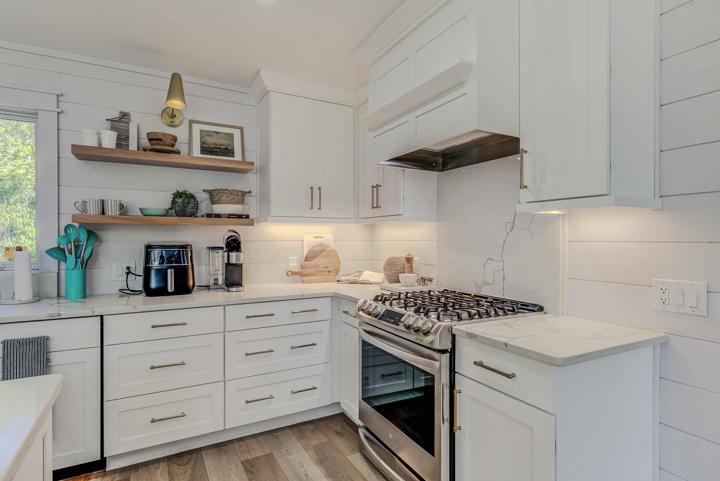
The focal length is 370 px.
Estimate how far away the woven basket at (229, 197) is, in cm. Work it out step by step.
Opposite edges: (203, 191), (251, 191)
Physical size ≈ 34.3 cm
Apparent size = 251 - 203 = 48 px
Distance = focal length × physical size / apparent size = 370 × 34.3 / 48 = 264.4 cm
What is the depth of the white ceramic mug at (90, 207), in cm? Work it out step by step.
Opposite edges: (74, 206), (103, 206)
Physical size ≈ 18.2 cm
Apparent size = 103 - 74 = 29 px
Distance = focal length × physical size / apparent size = 370 × 18.2 / 29 = 232.2 cm
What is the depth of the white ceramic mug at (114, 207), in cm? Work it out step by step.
Opposite edges: (103, 205), (126, 205)
Physical size ≈ 15.1 cm
Apparent size = 126 - 103 = 23 px
Distance = focal length × physical size / apparent size = 370 × 15.1 / 23 = 242.9 cm
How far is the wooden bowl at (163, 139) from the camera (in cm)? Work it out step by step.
Opposite edges: (147, 138), (176, 140)
Physical size ≈ 19.7 cm
Apparent size = √((176 - 147)² + (140 - 138)²) = 29 px
Distance = focal length × physical size / apparent size = 370 × 19.7 / 29 = 251.3 cm
